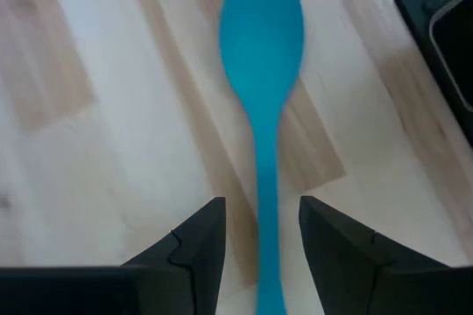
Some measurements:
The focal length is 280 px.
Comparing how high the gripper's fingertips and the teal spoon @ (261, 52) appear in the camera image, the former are lower.
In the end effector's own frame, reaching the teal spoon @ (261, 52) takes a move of 0.2 cm left, 5.7 cm up and 3.1 cm forward.
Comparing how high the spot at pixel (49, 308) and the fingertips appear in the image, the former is lower.
